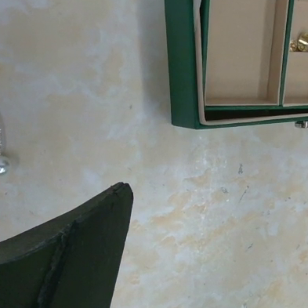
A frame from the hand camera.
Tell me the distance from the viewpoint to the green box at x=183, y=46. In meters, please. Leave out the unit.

0.248

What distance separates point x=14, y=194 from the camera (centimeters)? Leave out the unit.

27.7

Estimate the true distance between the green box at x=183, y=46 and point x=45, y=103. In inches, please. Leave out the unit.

4.4

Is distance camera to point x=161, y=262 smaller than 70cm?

Yes

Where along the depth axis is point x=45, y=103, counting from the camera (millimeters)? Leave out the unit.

273

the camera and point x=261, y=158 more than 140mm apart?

Yes

